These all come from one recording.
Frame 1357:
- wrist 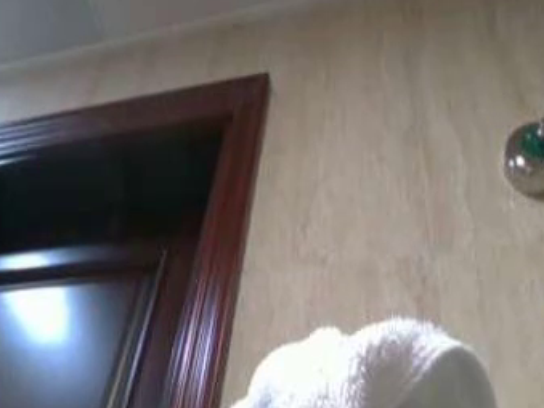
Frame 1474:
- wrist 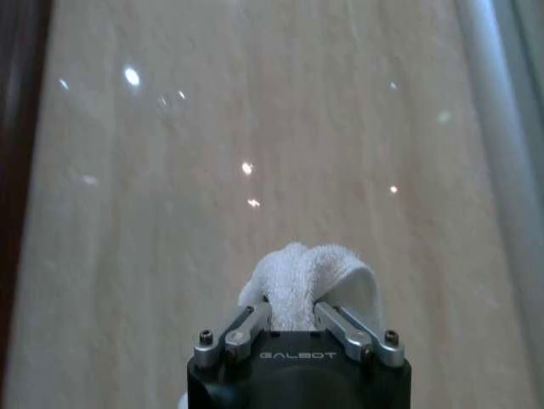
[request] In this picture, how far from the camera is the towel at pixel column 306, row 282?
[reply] 17.8 centimeters
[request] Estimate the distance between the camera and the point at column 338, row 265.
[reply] 18.3 centimeters
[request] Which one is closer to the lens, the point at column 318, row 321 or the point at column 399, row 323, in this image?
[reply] the point at column 318, row 321
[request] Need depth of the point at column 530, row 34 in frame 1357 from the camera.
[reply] 95.1 centimeters
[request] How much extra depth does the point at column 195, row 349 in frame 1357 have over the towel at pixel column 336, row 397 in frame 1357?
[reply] 48.0 centimeters
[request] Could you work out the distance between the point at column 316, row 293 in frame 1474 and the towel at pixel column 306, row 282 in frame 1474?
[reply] 0.9 centimeters
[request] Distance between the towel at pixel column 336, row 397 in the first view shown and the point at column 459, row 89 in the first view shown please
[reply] 81.1 centimeters
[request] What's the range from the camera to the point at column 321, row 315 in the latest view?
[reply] 16.2 centimeters
